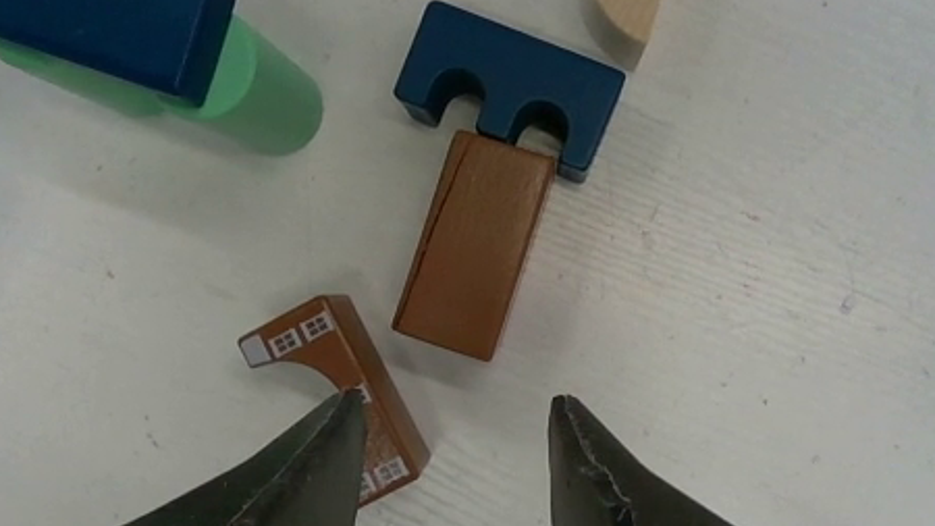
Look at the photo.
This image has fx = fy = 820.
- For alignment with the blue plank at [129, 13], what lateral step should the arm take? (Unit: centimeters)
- I'd say 7.7 centimeters left.
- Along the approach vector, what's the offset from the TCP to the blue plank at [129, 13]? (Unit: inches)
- Approx. 3.6 inches.
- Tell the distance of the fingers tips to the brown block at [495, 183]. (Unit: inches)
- Around 3.8 inches, I'd say.
